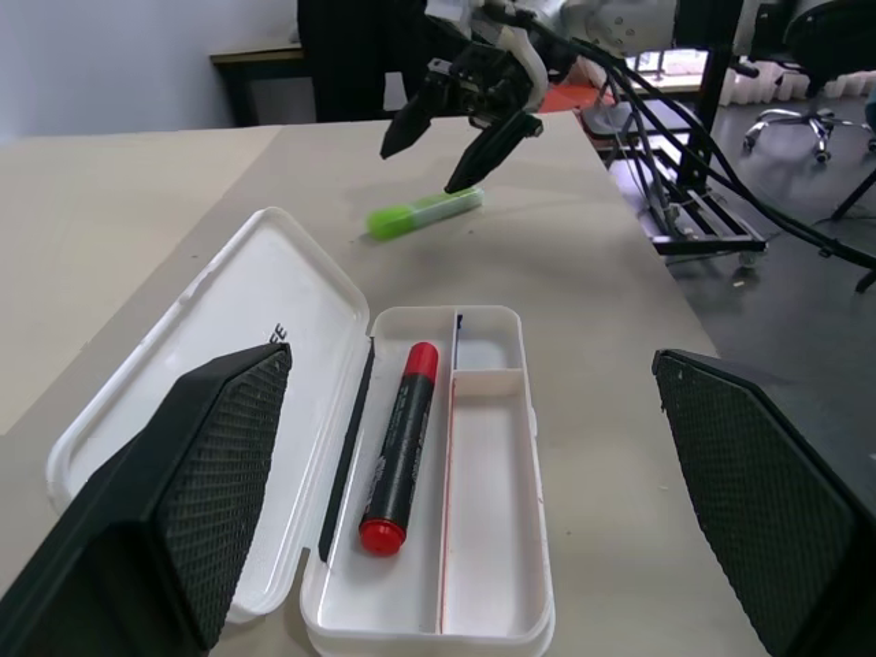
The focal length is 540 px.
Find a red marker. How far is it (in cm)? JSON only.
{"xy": [381, 527], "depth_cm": 21.4}
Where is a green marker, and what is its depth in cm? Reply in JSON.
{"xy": [390, 222], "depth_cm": 44.5}
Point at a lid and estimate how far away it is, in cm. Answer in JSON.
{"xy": [271, 286], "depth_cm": 27.7}
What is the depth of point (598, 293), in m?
0.362
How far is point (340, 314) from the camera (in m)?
0.323
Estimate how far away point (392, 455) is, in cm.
24.2
